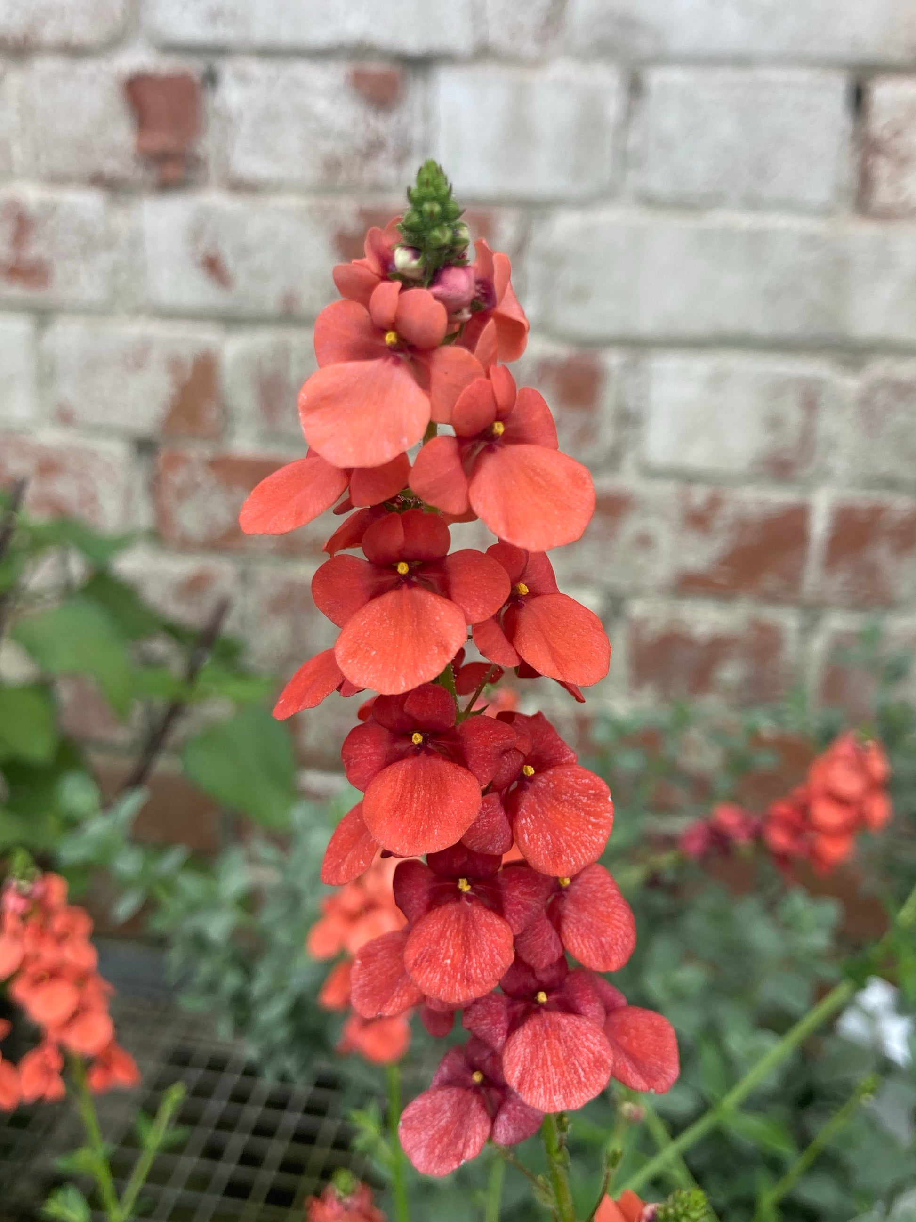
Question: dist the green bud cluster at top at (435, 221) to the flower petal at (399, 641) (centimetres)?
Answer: 5.1 cm.

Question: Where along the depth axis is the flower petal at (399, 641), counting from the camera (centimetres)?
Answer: 16.1 cm.

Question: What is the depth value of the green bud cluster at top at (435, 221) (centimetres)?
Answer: 16.5 cm.

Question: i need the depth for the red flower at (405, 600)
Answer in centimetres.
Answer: 16.4 cm.

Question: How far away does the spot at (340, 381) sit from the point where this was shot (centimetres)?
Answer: 16.0 cm.

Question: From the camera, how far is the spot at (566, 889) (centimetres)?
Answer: 17.5 cm.

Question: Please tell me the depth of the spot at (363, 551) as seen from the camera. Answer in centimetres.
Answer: 16.7 cm.

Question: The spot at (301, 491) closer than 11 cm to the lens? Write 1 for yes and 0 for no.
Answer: 0

